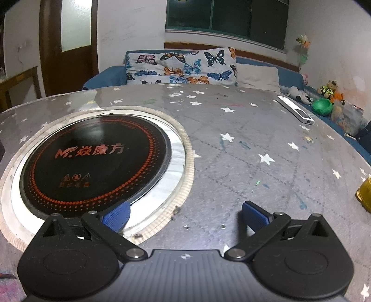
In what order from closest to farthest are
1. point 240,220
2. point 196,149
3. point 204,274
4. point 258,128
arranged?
point 204,274 → point 240,220 → point 196,149 → point 258,128

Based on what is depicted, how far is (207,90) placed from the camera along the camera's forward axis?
0.455 m

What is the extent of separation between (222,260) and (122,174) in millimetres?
160

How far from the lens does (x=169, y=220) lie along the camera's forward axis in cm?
14.1

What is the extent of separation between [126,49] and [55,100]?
160.9cm

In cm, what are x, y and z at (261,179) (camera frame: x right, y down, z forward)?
(9.0, 2.2, 18.9)

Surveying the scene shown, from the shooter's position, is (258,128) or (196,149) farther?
(258,128)

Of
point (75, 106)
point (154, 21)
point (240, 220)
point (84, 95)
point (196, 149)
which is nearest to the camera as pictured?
point (240, 220)

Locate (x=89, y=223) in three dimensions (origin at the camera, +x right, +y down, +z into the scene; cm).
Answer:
(-4.8, 3.1, 7.1)

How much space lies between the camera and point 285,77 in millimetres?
1735

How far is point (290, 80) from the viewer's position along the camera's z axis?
1.763 metres

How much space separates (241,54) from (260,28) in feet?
2.930

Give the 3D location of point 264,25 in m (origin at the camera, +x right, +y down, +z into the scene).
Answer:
(1.307, -2.249, 1.964)

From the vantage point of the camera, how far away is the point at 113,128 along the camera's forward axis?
0.267 meters

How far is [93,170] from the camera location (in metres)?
0.188

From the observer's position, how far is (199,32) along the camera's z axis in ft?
6.361

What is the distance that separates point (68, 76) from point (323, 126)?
267.4 centimetres

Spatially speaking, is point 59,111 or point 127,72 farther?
point 127,72

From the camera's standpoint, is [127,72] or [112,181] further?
[127,72]

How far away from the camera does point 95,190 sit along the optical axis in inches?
6.47

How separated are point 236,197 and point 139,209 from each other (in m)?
0.095

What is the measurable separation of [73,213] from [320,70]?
2.720 m

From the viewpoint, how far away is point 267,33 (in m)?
2.059
